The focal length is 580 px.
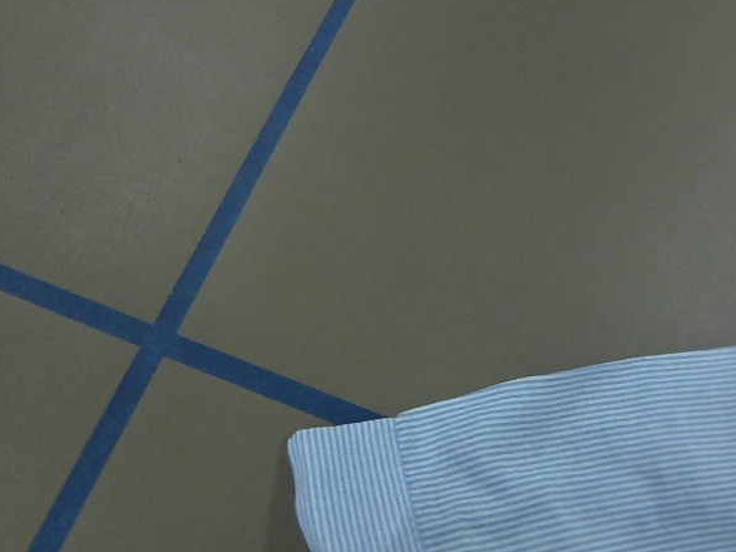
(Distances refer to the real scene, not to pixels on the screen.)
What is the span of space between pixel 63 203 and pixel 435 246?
0.535ft

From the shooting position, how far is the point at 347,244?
0.26 metres

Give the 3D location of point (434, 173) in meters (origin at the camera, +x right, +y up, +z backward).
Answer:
(0.032, 0.049, -0.277)

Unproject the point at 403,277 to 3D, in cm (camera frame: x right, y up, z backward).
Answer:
(1.5, -0.1, -25.4)

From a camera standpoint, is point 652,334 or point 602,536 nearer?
point 602,536

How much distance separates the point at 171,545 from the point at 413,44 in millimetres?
257

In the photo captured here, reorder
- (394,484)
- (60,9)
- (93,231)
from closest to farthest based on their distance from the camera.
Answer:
(394,484) → (93,231) → (60,9)

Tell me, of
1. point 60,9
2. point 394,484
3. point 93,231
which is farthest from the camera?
point 60,9

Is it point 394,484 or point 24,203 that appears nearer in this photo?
point 394,484

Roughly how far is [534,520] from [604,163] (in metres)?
0.17

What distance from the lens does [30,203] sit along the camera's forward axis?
25.2 centimetres

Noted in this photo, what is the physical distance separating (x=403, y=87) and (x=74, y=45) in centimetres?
16.3

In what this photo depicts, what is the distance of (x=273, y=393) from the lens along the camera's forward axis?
0.753 feet

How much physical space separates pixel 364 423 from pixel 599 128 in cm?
19.3

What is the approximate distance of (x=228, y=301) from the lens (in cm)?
24.3

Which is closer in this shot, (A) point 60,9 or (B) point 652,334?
(B) point 652,334

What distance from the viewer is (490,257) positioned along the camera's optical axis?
0.26 metres

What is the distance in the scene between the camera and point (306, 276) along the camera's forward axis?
250 millimetres

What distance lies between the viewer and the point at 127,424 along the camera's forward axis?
22.0cm

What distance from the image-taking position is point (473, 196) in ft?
0.90

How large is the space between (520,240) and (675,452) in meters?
0.11

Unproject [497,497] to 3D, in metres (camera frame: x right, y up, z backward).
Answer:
(0.047, -0.081, -0.213)

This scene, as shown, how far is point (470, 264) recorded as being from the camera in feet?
0.85
